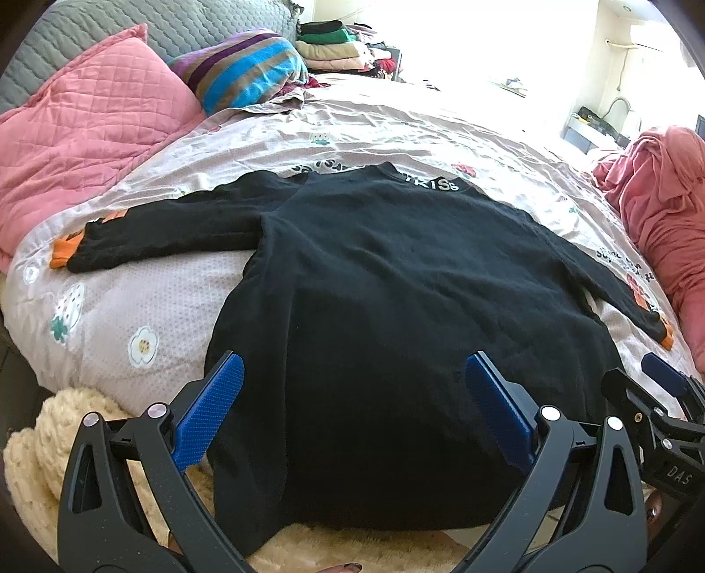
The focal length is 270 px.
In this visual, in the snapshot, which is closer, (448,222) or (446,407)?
(446,407)

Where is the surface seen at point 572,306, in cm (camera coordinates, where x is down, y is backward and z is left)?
(3.1, -25.5, -27.4)

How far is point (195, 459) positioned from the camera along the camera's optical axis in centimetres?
6.3

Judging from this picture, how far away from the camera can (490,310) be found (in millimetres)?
234

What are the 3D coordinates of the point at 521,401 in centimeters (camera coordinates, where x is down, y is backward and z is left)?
(4.0, -7.1, -5.6)

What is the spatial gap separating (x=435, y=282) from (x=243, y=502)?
0.778 feet

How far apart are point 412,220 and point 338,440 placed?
0.26 m

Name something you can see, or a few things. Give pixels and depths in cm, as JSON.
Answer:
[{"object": "floral bedsheet", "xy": [361, 128], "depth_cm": 56.3}, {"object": "black sweater", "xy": [388, 282], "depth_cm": 23.8}]

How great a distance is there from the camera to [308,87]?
94.8 centimetres

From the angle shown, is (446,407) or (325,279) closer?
(446,407)

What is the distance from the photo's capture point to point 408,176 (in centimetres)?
40.7

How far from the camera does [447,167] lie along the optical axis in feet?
1.59

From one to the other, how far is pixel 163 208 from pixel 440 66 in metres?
2.95

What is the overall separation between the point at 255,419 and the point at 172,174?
1.329 feet

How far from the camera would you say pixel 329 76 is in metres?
1.28

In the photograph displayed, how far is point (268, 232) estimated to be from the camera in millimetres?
237

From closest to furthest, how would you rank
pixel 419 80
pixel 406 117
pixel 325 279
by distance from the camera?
pixel 325 279 → pixel 406 117 → pixel 419 80

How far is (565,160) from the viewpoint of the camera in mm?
830
